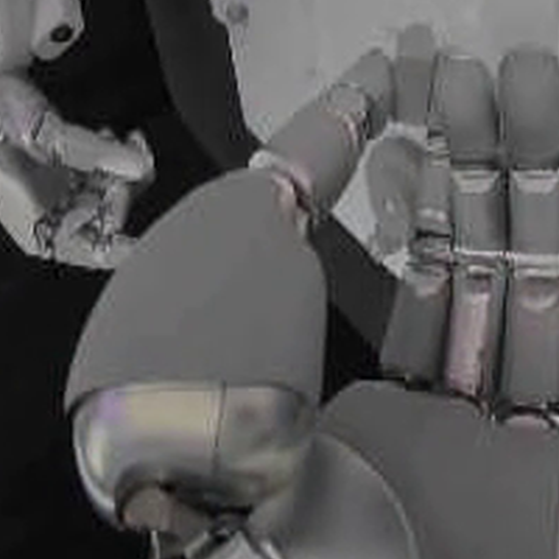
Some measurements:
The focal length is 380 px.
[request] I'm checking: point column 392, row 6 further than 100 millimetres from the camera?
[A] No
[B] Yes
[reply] B
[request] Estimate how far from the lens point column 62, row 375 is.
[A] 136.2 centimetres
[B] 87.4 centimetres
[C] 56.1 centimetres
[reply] B
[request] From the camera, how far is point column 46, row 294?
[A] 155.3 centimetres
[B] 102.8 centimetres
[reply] B
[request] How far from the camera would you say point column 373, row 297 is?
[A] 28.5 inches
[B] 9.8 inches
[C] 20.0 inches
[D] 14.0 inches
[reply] D
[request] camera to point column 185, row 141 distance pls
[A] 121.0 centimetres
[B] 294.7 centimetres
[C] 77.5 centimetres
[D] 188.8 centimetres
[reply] A
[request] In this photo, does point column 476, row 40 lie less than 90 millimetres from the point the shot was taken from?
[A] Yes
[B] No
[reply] B
